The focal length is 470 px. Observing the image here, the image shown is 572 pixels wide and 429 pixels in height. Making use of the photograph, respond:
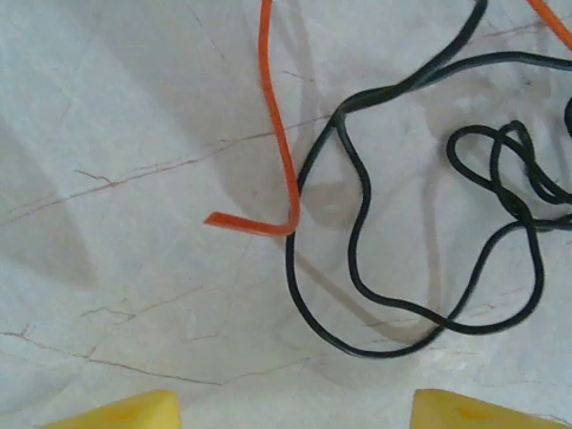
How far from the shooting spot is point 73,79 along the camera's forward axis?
9.3 centimetres

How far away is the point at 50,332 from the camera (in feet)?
0.329

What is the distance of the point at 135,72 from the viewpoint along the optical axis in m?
0.094

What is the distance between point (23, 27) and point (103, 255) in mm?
47

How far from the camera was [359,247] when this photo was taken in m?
0.103

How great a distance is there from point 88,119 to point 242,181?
33 millimetres

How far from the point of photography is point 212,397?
4.15 inches

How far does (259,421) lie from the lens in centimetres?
10.7

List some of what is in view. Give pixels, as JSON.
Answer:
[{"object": "orange cable", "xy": [274, 108]}]

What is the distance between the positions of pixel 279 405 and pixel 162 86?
7.5 centimetres

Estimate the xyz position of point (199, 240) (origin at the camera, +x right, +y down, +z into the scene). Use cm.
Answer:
(-1.9, 0.6, 10.0)

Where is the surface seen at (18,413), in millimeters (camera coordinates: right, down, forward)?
(-61, 45, 103)

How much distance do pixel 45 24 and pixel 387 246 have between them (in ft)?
0.270

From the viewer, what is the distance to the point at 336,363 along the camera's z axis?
10.6 centimetres

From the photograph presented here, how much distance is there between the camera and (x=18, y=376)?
3.99 inches
